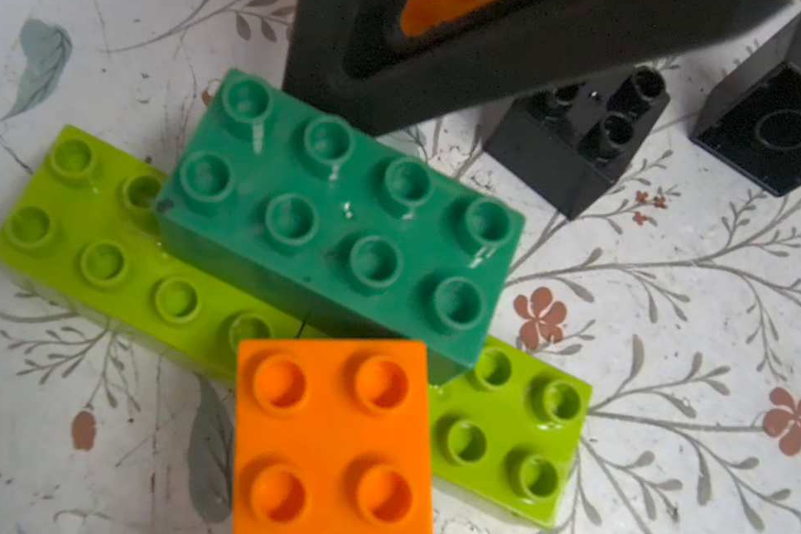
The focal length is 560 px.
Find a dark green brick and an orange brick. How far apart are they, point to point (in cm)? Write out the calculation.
Dark green brick: pixel (341, 238), depth ~ 9.5 cm
Orange brick: pixel (332, 512), depth ~ 8.1 cm
Offset in the image plane ~ 4.0 cm
Depth offset = 9.5 - 8.1 = 1.4 cm
Distance = sqrt(offset in the image plane**2 + depth offset**2) = sqrt(4.0**2 + 1.4**2) = 4.2 cm
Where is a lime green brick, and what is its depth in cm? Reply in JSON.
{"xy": [518, 425], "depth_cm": 11.3}
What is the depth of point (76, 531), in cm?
11.6
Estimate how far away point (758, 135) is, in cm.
14.7
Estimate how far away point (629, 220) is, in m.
0.149
